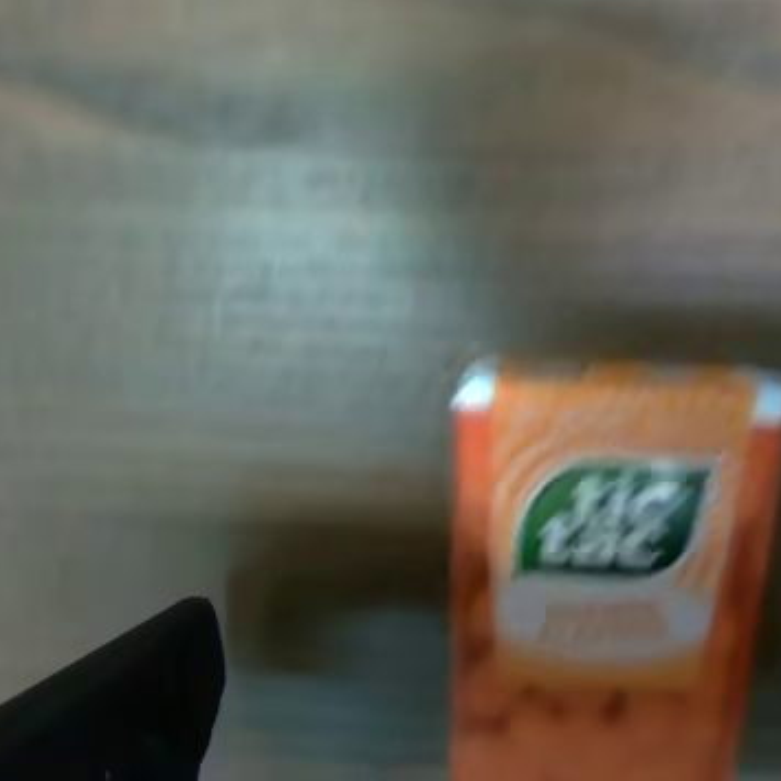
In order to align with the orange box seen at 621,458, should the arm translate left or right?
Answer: Right.
